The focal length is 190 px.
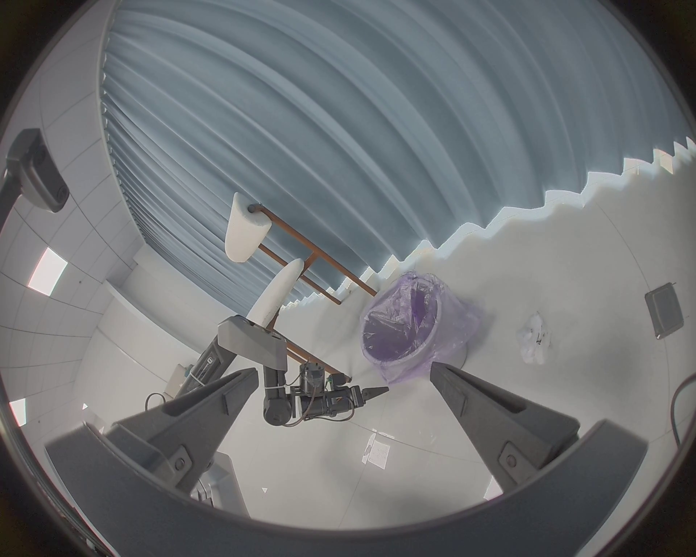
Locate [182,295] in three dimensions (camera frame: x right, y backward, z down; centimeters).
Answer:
(-335.3, -305.2, 33.0)

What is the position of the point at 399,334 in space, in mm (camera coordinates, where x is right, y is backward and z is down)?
(130, -448, 138)

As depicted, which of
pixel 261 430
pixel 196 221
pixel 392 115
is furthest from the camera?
pixel 196 221

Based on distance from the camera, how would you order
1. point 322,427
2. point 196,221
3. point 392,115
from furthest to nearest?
1. point 196,221
2. point 322,427
3. point 392,115

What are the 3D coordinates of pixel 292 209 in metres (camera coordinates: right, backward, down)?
(-0.289, -0.931, -0.367)

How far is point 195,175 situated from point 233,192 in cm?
28.7

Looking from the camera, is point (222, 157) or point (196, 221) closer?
point (222, 157)

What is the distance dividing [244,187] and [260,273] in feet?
3.21

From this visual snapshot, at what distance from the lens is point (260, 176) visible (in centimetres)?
81.8

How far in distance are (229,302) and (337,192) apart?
3.07 m

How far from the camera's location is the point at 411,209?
67.0cm

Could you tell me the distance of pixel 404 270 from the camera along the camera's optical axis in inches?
36.86

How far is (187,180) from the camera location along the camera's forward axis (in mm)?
902

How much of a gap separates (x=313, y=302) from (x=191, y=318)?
3.34m

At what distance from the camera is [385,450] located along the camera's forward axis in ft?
1.40

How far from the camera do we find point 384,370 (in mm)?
360

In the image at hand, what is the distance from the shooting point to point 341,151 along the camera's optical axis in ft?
2.11

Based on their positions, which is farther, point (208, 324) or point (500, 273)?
point (208, 324)

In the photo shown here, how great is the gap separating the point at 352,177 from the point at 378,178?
0.11 metres

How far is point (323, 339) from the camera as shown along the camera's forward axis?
3.617 ft

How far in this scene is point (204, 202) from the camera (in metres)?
1.06

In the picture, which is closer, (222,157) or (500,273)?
(500,273)

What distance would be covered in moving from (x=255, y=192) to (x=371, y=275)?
0.80m
